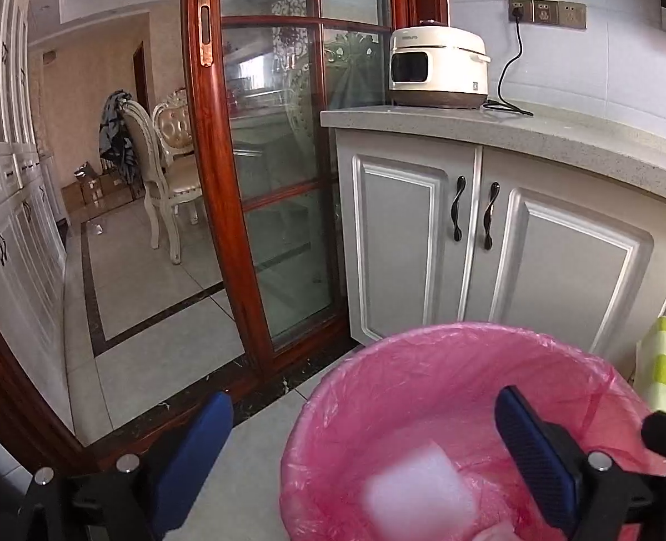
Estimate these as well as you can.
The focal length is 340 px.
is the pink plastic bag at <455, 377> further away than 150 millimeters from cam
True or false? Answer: true
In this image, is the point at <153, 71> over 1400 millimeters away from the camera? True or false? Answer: true
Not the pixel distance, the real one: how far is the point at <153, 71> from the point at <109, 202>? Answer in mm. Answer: 1734 millimeters
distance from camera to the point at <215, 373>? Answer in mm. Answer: 1155 millimeters
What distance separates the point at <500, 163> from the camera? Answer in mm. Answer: 500 millimeters
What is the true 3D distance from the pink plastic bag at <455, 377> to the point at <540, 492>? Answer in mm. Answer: 215 millimeters
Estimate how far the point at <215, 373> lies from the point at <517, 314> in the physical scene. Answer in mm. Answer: 1012 millimeters
